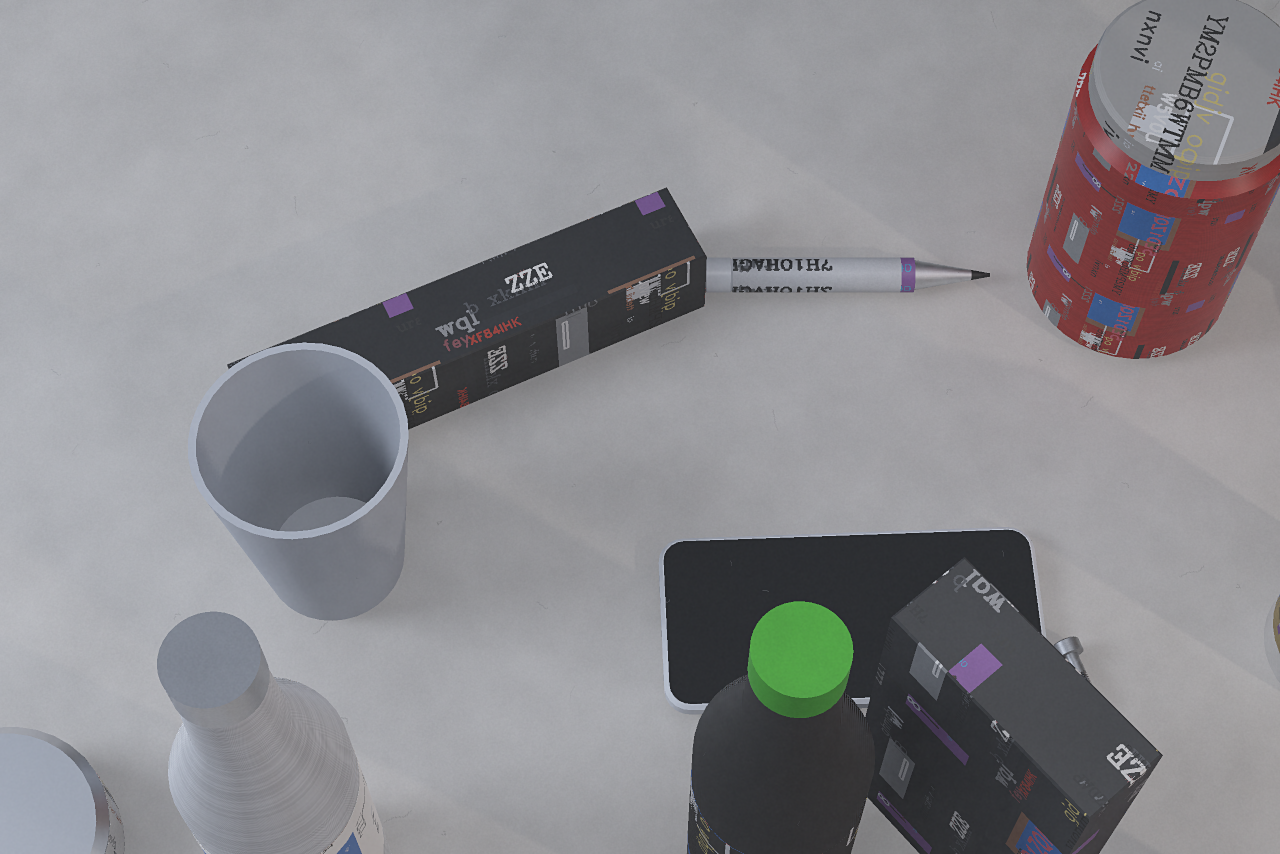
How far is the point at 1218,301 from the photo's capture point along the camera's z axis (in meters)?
0.909

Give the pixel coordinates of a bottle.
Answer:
(783, 745)

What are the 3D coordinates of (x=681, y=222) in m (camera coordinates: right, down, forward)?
(0.018, -0.087, 0.920)

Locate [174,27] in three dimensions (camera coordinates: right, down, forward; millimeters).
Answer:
(-219, -188, 1021)

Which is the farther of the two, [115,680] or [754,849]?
[115,680]

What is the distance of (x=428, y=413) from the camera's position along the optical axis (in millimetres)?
918

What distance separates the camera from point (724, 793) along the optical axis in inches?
27.37

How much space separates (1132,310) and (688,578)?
0.215m

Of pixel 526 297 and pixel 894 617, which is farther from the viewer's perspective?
pixel 526 297

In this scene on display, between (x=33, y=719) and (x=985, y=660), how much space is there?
15.45 inches

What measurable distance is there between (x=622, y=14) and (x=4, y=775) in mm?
450

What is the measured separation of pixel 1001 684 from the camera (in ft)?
2.271

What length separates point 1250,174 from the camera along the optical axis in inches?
32.30

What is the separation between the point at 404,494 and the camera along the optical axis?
827 mm

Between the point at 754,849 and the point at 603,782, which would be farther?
the point at 603,782

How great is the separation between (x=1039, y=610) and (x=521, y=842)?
22.7 cm

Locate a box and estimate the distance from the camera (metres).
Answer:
[528,308], 0.901 metres

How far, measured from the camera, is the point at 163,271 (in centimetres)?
95.9

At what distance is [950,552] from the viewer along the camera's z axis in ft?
2.909
